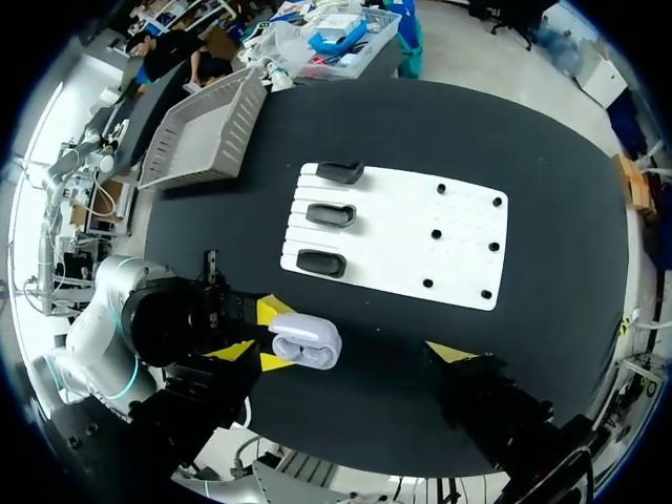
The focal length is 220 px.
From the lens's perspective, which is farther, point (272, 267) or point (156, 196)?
point (156, 196)

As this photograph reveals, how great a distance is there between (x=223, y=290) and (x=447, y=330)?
0.26 meters

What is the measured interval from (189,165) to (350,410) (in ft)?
2.00

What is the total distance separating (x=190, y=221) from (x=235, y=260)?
0.559 ft

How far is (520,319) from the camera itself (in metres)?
0.23

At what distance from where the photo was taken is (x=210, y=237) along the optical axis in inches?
14.36

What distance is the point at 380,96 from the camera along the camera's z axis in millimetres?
287

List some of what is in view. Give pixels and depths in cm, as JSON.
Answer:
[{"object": "case", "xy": [306, 342], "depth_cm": 14.1}]

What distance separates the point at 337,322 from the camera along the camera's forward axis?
11.61 inches

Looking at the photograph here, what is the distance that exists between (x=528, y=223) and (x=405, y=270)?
200 millimetres

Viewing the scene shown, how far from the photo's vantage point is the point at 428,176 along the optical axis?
258 millimetres

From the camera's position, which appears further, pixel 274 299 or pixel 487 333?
pixel 487 333

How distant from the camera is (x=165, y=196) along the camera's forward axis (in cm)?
42.8

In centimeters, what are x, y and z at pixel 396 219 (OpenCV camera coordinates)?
(7.0, -5.5, 27.0)

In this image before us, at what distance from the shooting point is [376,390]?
27.7cm

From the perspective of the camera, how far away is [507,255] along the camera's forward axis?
9.25 inches

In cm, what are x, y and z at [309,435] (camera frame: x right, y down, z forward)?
(-5.6, 30.4, 30.3)

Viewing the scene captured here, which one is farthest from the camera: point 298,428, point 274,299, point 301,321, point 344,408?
point 298,428
